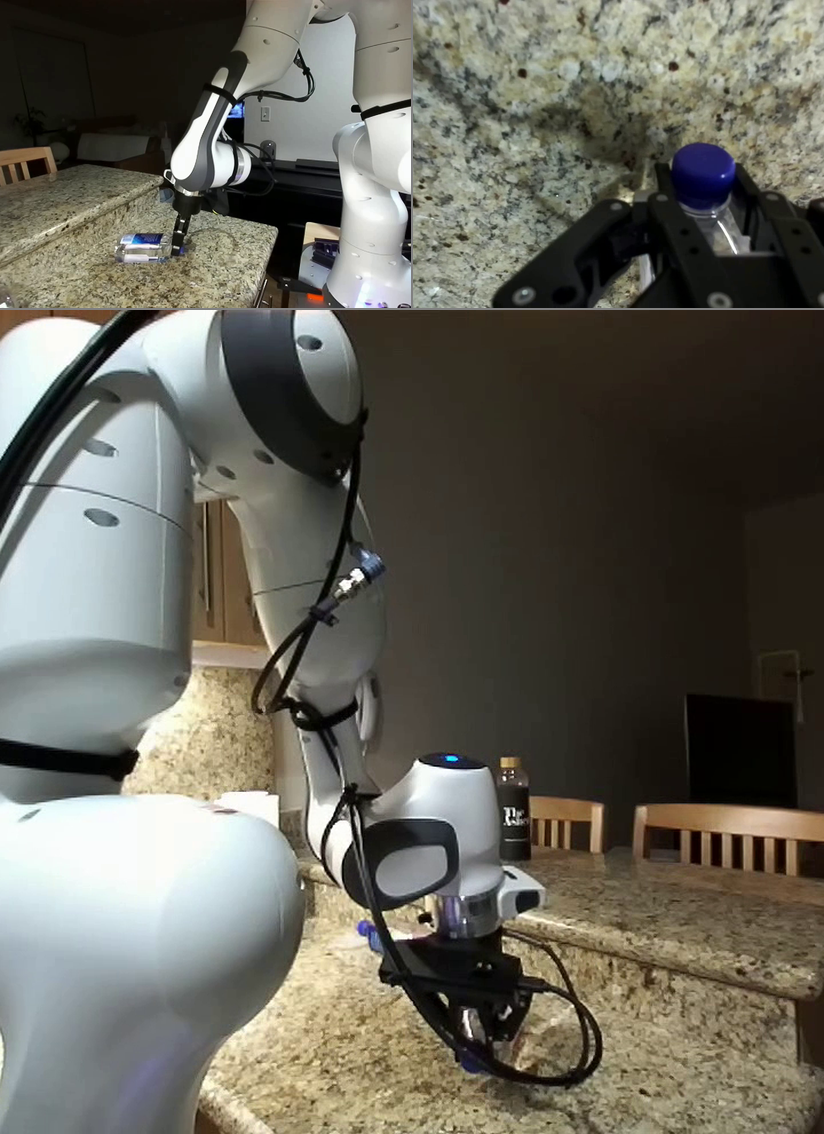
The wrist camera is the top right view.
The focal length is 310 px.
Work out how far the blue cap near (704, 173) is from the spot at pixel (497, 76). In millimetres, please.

The distance is about 111mm.

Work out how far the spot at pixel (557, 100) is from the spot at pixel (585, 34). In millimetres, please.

The distance is about 38mm.

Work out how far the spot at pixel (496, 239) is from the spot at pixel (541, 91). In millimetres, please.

The distance is about 124mm.

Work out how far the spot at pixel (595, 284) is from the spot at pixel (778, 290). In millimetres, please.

The distance is about 55mm.

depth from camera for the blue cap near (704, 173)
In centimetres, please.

Roughly 13.8cm from the viewpoint.

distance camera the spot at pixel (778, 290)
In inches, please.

About 3.1in.

